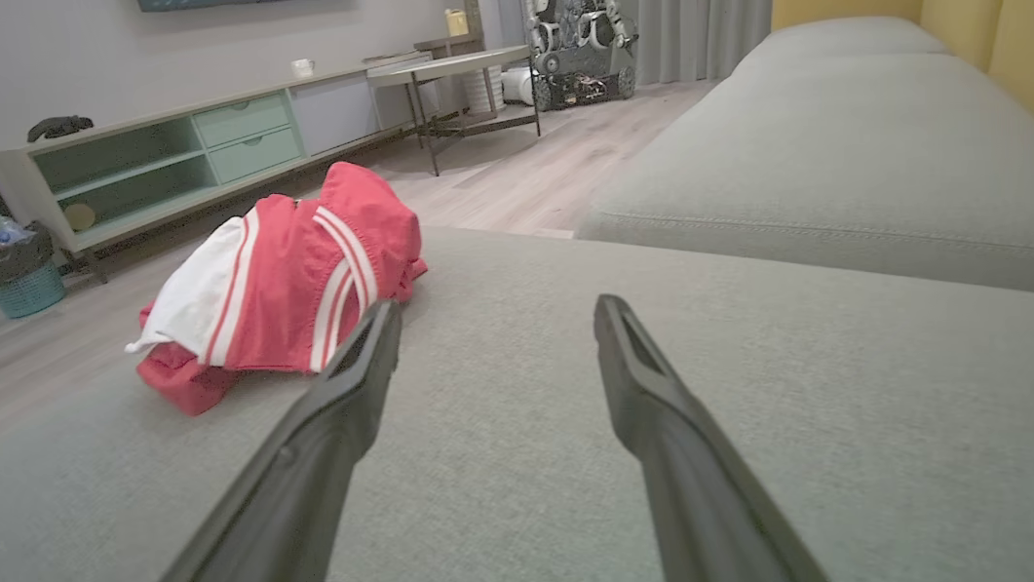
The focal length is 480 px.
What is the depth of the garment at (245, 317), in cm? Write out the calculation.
Actual size ≈ 21.3 cm
Opposite edges: (157, 389), (395, 196)
Apparent size = sqrt((395 - 157)^2 + (389 - 196)^2) = 306 px
Distance from the camera = focal length * actual size / apparent size = 480 * 21.3 / 306 = 33.4 cm
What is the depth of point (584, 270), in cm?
39.9
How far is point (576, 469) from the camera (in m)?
0.218
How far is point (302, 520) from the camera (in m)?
0.064
